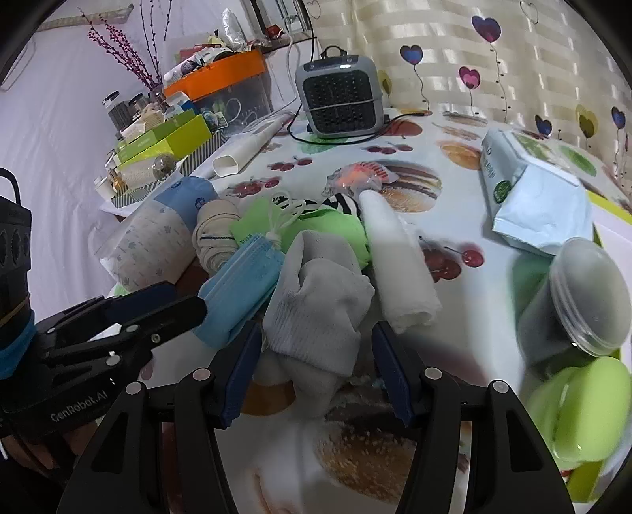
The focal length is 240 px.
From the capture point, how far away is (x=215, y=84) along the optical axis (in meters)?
0.432

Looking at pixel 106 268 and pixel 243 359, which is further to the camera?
pixel 106 268

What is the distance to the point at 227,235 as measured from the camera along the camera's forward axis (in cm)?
18.5

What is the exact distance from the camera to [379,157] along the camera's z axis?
27.9 cm

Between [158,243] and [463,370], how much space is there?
259mm

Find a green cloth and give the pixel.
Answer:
(332, 229)

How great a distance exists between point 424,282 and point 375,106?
28.8cm

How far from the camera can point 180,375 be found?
156 mm

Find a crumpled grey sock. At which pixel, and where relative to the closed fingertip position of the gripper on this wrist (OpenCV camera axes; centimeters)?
[316, 293], offset (0.0, -2.4, -2.0)

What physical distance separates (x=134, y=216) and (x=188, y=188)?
2.55 inches

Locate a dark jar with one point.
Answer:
[573, 297]

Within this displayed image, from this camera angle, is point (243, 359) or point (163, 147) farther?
point (163, 147)

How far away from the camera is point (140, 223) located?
0.191 m

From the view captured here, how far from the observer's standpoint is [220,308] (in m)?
0.150

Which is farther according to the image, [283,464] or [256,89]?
[256,89]

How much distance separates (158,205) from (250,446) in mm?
225

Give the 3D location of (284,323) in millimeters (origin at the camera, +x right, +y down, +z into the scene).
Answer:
(-14, 27, 109)

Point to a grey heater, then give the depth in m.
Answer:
(340, 95), 0.280 m

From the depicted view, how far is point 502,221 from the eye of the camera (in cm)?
13.2

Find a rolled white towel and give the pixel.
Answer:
[399,273]

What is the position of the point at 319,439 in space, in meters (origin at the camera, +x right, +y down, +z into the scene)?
(0.003, 0.097, 0.110)

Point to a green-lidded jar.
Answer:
(585, 411)

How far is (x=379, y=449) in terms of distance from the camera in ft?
0.325
